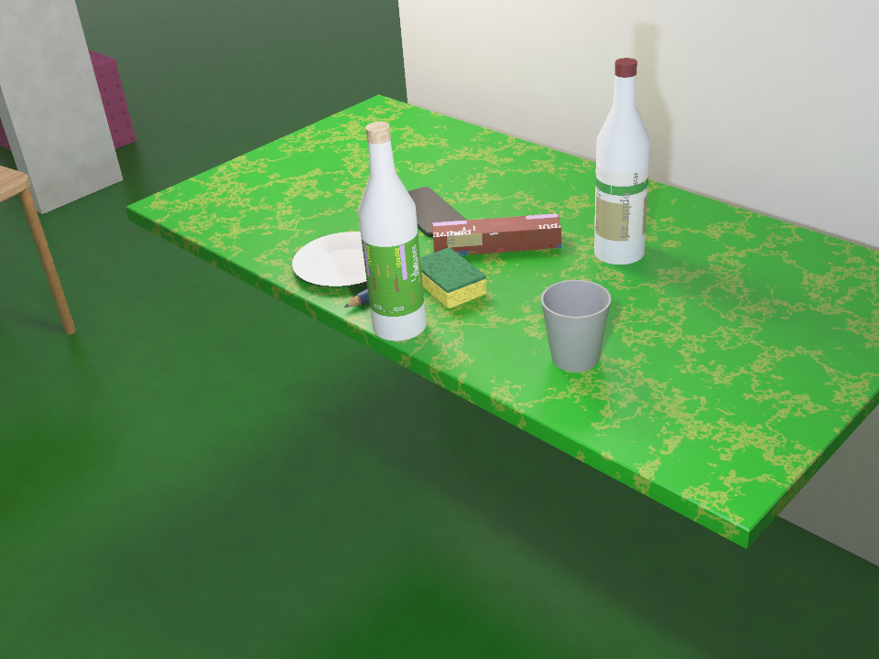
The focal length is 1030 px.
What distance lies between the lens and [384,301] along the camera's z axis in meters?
1.386

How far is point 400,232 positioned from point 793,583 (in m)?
1.089

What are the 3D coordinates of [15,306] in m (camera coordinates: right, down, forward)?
(-1.201, -0.066, 2.906)

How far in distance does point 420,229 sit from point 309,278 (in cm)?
22.1

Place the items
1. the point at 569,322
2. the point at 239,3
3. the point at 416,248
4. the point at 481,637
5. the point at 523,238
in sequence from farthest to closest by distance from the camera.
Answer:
the point at 239,3
the point at 481,637
the point at 523,238
the point at 416,248
the point at 569,322

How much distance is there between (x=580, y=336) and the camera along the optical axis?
4.234 feet

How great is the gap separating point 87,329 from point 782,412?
206.4 cm

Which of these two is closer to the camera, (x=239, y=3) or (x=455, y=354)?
(x=455, y=354)

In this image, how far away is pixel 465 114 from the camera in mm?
2147

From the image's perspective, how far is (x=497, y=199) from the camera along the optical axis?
174.4cm

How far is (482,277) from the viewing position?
58.22 inches

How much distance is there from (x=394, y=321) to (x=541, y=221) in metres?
0.331

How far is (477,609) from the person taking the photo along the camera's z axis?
190.5cm

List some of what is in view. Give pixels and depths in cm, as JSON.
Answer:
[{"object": "bottle", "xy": [622, 174], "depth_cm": 145.9}, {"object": "sponge", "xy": [451, 278], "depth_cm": 148.0}]

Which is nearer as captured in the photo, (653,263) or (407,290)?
(407,290)

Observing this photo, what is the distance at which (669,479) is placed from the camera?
3.803 ft

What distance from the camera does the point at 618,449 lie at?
3.954ft

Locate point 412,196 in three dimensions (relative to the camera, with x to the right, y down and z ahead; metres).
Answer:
(-0.046, -0.228, 1.756)
